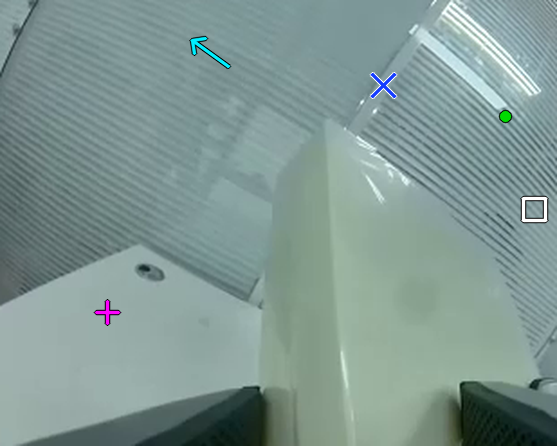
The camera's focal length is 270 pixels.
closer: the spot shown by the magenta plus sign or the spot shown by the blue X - The spot shown by the magenta plus sign.
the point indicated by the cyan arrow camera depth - 0.620 m.
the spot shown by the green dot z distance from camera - 0.575 m.
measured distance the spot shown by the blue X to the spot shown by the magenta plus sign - 0.727 m.
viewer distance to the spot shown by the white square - 0.601 m.
